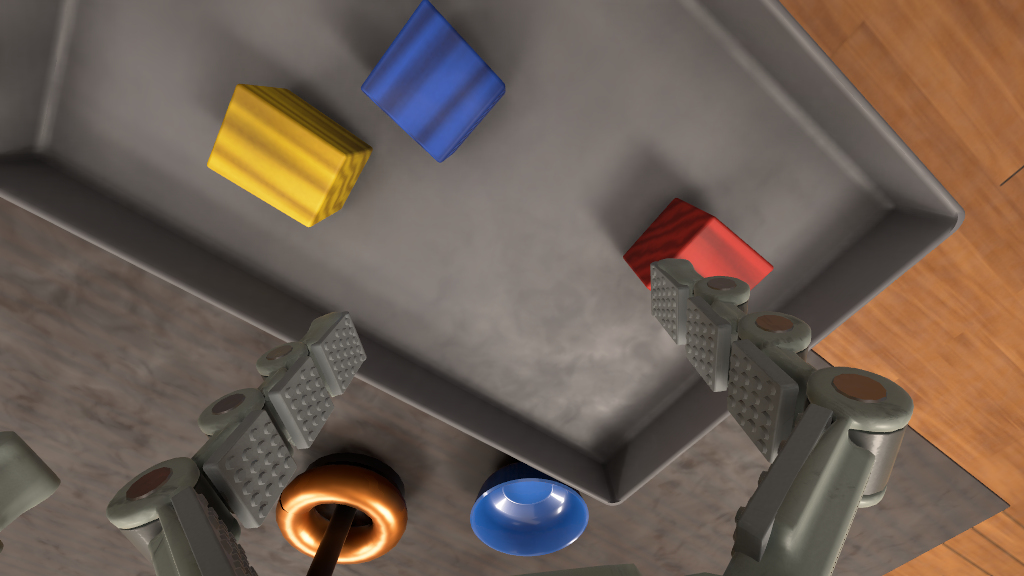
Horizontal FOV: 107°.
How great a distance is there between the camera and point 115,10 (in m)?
0.215

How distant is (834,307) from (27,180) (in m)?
0.521

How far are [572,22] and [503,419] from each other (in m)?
0.291

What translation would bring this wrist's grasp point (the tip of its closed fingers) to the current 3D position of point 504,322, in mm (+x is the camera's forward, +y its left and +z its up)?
(154, 2, -18)

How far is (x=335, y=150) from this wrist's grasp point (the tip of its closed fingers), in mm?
134

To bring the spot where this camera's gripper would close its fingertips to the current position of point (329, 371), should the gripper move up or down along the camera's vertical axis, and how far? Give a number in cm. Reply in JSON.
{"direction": "down", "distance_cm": 2.0}

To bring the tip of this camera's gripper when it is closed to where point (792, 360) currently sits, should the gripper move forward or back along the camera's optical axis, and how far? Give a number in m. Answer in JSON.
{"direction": "back", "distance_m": 0.066}

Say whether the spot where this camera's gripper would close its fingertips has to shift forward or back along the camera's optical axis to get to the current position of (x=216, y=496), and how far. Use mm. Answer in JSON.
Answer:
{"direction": "back", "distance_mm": 61}

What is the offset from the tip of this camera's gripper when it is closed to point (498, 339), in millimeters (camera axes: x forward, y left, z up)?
(161, 7, -33)

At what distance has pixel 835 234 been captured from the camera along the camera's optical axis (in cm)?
27.6

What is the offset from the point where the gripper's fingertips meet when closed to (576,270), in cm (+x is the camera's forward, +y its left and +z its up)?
(13.6, -5.3, 2.2)

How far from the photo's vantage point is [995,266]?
1.114m

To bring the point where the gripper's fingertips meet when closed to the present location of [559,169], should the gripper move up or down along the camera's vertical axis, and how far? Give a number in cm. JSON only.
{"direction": "up", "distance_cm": 8.9}

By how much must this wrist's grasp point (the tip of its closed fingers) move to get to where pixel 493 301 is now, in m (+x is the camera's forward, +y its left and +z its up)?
(0.146, 0.010, -0.001)

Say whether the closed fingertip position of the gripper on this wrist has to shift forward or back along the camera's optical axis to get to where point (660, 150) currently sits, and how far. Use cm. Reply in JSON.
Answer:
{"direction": "forward", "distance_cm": 10.1}

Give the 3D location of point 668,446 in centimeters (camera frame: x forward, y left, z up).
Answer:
(31.6, -13.0, -13.2)

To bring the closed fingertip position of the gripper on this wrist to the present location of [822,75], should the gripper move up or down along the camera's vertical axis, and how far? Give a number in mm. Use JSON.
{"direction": "up", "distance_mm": 120}

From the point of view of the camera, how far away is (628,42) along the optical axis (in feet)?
0.738

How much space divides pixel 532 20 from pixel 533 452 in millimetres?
309

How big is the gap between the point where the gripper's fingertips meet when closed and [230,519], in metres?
0.097
